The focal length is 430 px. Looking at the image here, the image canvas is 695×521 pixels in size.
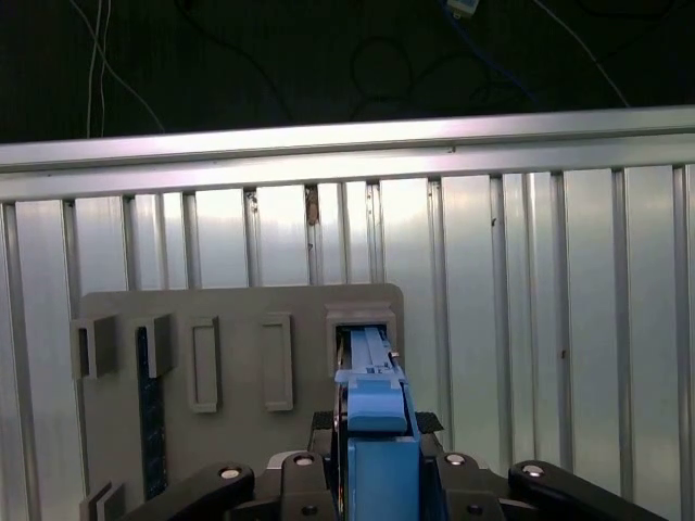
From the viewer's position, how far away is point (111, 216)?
0.281 meters

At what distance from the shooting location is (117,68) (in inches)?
43.20

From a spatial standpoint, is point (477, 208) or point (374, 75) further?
point (374, 75)

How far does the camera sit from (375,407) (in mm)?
128

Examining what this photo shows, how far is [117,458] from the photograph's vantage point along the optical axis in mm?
279

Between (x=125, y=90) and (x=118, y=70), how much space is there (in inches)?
2.16

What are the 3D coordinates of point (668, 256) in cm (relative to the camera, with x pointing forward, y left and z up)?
(28.0, -21.2, 0.6)

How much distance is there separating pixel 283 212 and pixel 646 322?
25.0 centimetres

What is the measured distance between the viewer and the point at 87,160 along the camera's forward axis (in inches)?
10.94

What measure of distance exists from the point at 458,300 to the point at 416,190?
0.077 metres

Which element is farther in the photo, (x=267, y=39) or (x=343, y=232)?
(x=267, y=39)

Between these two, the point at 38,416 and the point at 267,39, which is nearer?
the point at 38,416

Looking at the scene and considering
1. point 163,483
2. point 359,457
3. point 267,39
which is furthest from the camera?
point 267,39

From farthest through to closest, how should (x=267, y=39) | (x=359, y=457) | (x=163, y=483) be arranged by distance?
(x=267, y=39), (x=163, y=483), (x=359, y=457)

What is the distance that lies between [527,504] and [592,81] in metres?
1.274

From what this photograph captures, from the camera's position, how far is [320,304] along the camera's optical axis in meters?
0.274

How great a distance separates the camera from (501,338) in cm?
28.3

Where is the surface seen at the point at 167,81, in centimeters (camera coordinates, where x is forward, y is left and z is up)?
(109.5, 45.4, 47.0)

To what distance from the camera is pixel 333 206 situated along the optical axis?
0.921 feet

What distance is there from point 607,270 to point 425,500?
22.7 centimetres

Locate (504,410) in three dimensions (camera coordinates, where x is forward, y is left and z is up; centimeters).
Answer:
(28.5, -10.6, -9.7)

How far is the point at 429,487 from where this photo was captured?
11.8 cm

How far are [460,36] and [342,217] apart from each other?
1.020m
